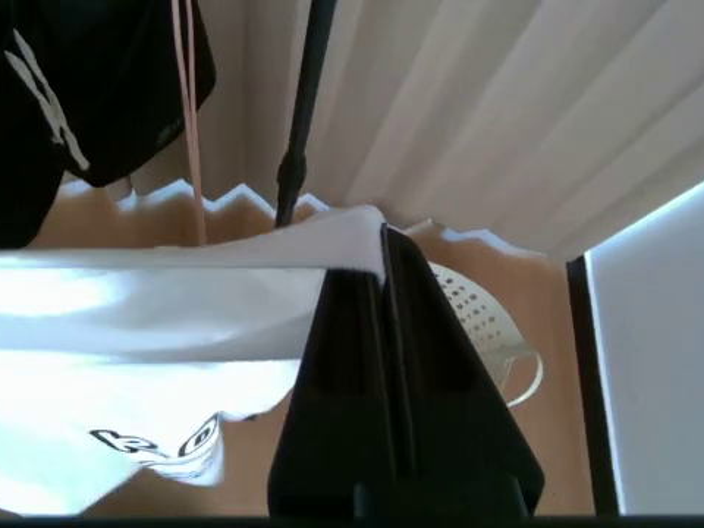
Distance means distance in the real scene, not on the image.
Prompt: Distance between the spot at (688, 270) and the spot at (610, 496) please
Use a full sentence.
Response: The vector from the spot at (688, 270) to the spot at (610, 496) has a length of 63.6 cm.

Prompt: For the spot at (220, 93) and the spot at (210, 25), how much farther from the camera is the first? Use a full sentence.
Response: Seen from the camera, the spot at (220, 93) lies further off than the spot at (210, 25) by about 15.8 cm.

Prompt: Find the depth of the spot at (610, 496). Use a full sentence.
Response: The spot at (610, 496) sits 130.8 cm from the camera.

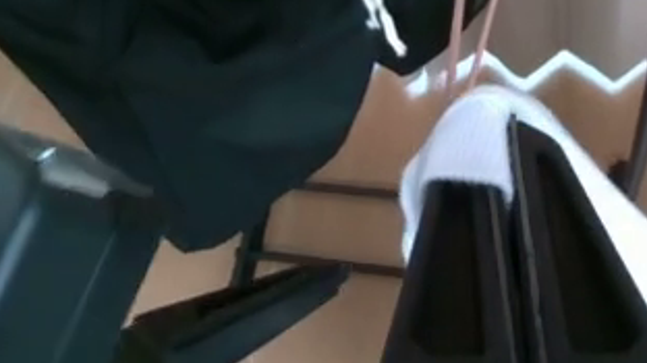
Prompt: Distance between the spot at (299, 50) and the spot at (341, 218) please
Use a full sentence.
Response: The vector from the spot at (299, 50) to the spot at (341, 218) has a length of 87.1 cm.

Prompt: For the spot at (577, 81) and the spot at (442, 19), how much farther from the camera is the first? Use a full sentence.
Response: Seen from the camera, the spot at (577, 81) lies further off than the spot at (442, 19) by about 67.9 cm.

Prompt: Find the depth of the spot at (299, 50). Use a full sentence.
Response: The spot at (299, 50) sits 62.7 cm from the camera.

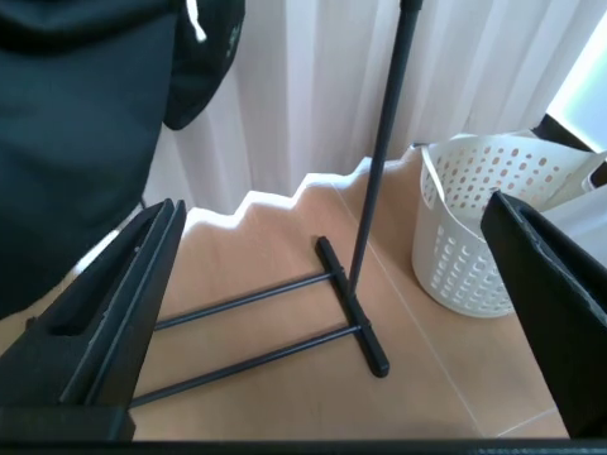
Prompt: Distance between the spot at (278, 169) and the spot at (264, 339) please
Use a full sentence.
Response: The vector from the spot at (278, 169) to the spot at (264, 339) has a length of 48.6 cm.

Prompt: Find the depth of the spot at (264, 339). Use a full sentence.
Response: The spot at (264, 339) sits 100.9 cm from the camera.

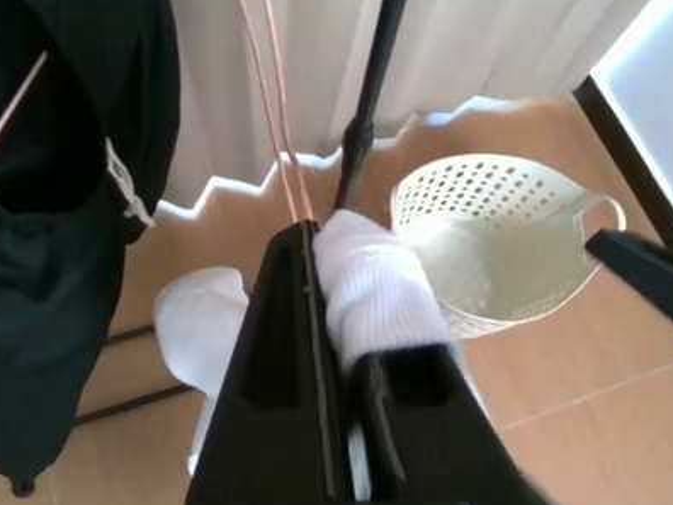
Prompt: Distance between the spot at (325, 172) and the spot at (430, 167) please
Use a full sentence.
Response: The vector from the spot at (325, 172) to the spot at (430, 167) has a length of 40.9 cm.

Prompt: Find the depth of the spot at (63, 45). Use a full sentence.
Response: The spot at (63, 45) sits 42.7 cm from the camera.

